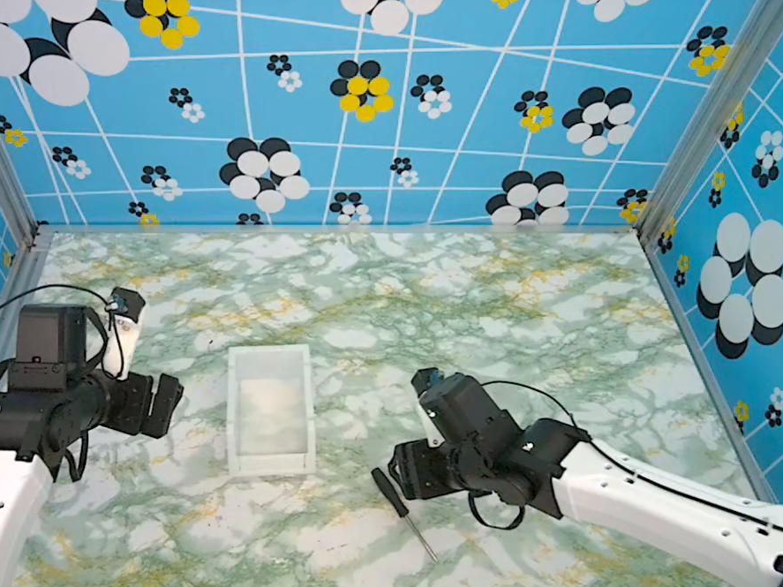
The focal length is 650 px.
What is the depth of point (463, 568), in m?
0.84
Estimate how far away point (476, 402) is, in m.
0.66
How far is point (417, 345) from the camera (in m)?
1.06
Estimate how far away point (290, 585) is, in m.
0.83
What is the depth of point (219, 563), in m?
0.85
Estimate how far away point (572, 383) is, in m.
1.02
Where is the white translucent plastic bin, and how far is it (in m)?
(272, 413), 0.982 m
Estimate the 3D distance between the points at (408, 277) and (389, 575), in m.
0.51
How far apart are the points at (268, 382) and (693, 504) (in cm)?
62.7
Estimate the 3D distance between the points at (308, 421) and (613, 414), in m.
0.47
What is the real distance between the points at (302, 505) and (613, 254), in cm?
73.4
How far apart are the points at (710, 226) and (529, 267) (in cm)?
28.8
